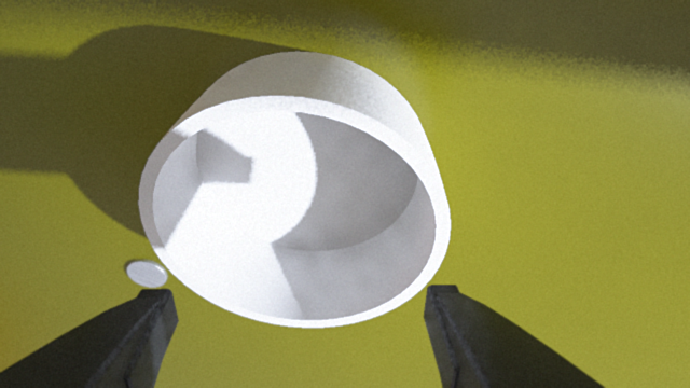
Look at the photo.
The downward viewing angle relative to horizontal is 52 degrees.
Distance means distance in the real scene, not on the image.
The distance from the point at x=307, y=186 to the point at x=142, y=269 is 10 cm.
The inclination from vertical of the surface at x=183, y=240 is 3 degrees.
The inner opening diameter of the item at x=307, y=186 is 9 cm.
